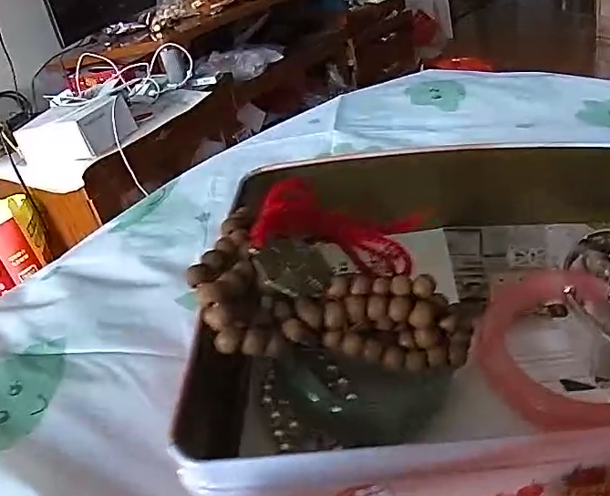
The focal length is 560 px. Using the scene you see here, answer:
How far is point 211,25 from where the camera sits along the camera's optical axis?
3.957 ft

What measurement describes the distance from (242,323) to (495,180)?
0.460 ft

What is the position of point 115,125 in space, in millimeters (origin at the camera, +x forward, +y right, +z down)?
(1003, -349, -245)

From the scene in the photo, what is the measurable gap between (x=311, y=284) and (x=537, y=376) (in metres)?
0.086

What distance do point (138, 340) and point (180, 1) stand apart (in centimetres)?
128.6

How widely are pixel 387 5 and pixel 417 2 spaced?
2.935 ft

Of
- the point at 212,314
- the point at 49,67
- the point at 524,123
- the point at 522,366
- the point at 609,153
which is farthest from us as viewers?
the point at 49,67

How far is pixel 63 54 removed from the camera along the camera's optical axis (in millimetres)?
1282

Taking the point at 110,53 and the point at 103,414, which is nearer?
the point at 103,414

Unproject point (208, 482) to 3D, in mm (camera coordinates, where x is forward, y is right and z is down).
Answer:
(124, -24, 55)

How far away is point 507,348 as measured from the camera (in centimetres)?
19.2

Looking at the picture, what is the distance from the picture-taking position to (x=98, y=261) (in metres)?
0.281

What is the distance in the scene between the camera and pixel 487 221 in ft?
0.830

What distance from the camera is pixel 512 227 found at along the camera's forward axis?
0.824 ft

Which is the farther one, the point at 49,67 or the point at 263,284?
the point at 49,67

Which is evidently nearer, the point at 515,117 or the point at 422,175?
the point at 422,175

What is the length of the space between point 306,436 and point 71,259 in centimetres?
19.2

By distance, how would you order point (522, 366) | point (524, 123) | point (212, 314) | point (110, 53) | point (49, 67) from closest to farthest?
point (212, 314), point (522, 366), point (524, 123), point (110, 53), point (49, 67)

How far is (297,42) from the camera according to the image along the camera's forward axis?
1.559 metres

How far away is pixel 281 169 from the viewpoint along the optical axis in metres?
0.240

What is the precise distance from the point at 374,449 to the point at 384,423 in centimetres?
4.5

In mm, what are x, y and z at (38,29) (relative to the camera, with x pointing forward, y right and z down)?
(1270, -669, -609)

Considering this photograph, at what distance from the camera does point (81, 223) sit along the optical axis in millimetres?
1099
